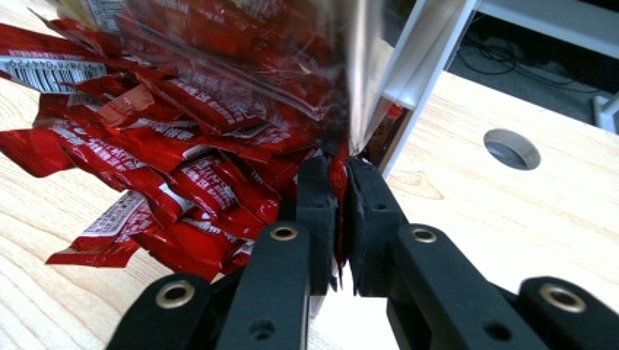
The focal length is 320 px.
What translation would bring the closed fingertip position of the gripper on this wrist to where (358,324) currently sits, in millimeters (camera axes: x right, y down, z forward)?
(19, 77, 63)

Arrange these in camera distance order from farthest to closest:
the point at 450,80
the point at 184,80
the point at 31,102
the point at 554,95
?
the point at 554,95 > the point at 450,80 > the point at 31,102 > the point at 184,80

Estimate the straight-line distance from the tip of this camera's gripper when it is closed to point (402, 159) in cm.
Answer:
16.1

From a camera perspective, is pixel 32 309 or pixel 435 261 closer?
pixel 435 261

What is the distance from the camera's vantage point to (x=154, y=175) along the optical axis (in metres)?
0.109

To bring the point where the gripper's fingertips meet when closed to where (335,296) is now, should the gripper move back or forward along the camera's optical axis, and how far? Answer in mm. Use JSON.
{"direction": "forward", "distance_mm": 72}

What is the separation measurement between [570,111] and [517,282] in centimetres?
167.7

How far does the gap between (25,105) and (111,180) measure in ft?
0.716

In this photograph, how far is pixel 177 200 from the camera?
4.13 inches

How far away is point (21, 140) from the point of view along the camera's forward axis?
11.1cm

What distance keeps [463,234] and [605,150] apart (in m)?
0.193

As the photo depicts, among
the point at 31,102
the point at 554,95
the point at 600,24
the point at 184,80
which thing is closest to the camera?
the point at 184,80

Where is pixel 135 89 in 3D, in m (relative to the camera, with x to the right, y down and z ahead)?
(-0.047, -0.023, 0.085)

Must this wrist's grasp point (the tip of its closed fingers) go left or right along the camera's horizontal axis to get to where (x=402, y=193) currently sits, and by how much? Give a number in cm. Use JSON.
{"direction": "right", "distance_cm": 6.0}

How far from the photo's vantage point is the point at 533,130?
0.300 m

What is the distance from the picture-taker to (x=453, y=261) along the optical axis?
0.063 m

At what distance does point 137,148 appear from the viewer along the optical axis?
103 mm

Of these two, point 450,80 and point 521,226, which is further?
point 450,80

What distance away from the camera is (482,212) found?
23.4cm

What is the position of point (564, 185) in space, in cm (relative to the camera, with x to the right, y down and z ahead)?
(21.0, 0.9, 25.9)

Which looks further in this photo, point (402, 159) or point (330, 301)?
point (402, 159)

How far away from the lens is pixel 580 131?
305 mm

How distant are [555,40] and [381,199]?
2.139 meters

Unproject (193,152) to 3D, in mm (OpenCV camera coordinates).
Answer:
(-38, -7, 106)

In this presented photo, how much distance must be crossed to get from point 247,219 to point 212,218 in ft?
0.038

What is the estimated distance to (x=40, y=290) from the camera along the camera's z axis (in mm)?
169

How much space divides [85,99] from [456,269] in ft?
0.461
